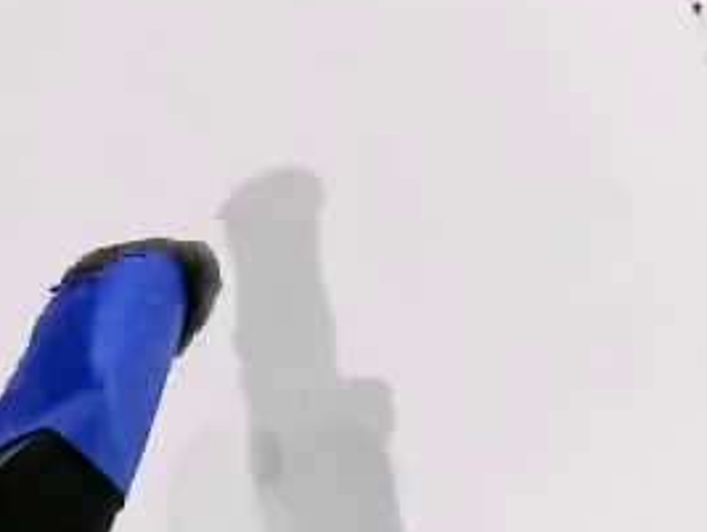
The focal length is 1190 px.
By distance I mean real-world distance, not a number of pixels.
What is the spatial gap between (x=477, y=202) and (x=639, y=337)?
2.6cm

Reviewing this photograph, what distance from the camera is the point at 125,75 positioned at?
0.193 meters

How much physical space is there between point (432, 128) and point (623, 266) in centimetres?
3.1

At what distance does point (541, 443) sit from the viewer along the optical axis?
0.144 metres

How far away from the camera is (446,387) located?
0.499 ft

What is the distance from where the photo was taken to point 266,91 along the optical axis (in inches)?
6.84

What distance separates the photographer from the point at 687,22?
137mm

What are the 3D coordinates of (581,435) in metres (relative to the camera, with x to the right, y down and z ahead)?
(0.026, 0.019, 0.142)

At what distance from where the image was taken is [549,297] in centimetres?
14.5

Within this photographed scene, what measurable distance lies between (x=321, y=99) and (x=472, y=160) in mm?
27

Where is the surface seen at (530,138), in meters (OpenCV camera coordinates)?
(0.022, -0.016, 0.147)

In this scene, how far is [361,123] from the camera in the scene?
163 millimetres

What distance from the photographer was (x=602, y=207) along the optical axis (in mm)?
142

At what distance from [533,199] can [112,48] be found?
0.276ft

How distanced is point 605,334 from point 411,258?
2.7cm

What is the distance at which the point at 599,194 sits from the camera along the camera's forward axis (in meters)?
0.142

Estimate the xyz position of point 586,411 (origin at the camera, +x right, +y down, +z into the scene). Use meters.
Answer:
(0.026, 0.016, 0.141)
